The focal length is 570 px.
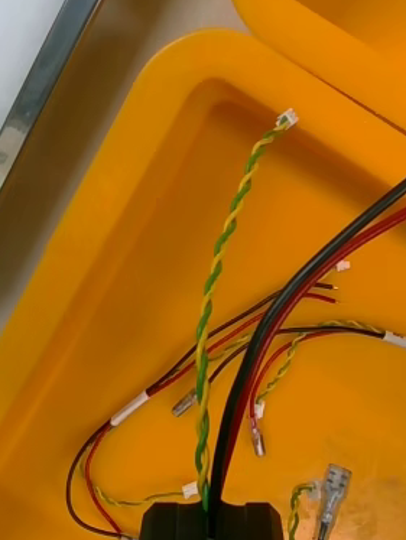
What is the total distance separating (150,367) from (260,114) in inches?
5.40

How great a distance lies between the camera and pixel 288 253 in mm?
251

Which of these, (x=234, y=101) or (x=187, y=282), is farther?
(x=187, y=282)

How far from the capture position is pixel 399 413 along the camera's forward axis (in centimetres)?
26.5

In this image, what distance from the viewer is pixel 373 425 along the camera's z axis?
0.880 feet

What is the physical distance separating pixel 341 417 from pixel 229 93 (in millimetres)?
163

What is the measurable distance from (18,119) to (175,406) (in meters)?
0.144

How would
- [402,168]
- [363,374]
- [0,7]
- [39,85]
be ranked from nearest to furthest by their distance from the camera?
[402,168], [39,85], [0,7], [363,374]

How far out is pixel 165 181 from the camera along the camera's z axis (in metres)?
0.246

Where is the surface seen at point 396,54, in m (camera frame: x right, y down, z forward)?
(0.079, -0.088, 0.225)

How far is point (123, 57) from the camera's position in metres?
0.238

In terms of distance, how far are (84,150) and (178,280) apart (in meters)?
0.071

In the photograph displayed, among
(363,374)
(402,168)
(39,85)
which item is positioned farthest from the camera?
(363,374)

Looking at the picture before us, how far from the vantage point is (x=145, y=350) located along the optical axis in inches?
10.61

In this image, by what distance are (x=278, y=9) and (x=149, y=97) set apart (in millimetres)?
47

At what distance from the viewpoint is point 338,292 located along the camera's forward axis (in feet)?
0.829

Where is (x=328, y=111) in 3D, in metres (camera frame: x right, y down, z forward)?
(0.038, -0.048, 0.172)

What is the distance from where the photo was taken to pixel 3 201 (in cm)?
26.1

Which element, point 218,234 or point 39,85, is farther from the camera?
point 218,234

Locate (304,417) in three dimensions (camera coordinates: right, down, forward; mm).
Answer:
(48, 69, 270)

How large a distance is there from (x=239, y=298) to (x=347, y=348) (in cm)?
5.4

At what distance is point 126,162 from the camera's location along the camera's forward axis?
7.14 inches

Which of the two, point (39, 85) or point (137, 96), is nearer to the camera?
point (137, 96)
